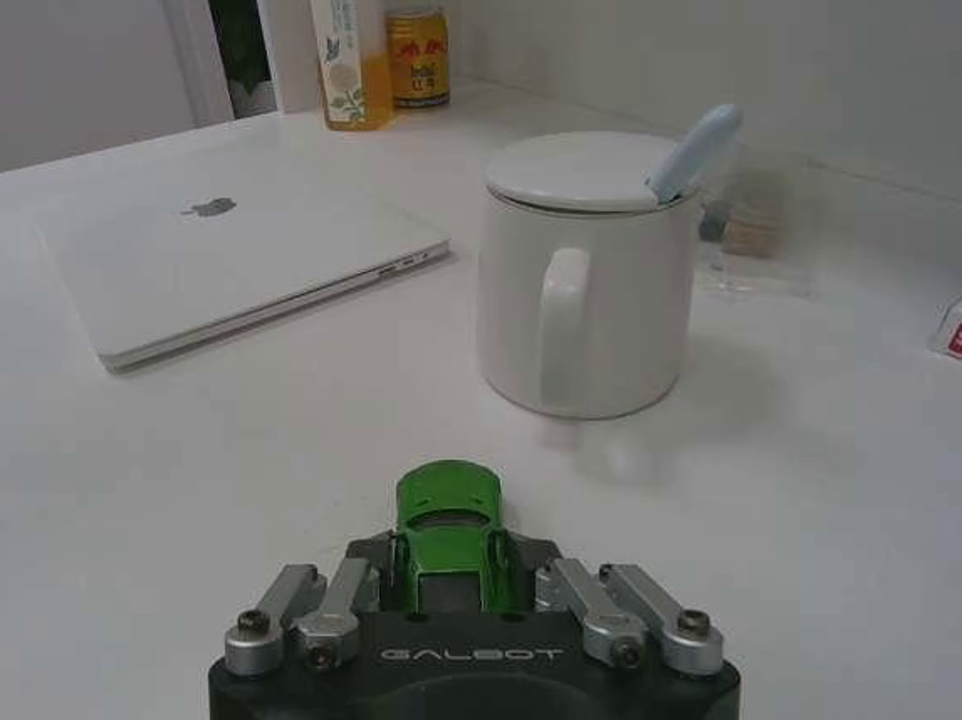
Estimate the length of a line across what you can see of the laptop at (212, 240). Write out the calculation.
True span: about 20.3 cm
Opposite edges: (68, 292), (364, 187)
Span in the image = sqrt((364 - 68)^2 + (292 - 187)^2) = 314 px
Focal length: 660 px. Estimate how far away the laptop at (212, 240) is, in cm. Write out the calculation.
Distance = focal length * true span / span in the image = 660 * 20.3 / 314 = 42.7 cm
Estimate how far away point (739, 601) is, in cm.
20.0
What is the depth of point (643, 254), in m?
0.228
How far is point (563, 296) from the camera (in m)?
0.211
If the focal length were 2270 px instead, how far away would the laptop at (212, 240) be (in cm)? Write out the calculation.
Distance = focal length * true span / span in the image = 2270 * 20.3 / 314 = 146.8 cm
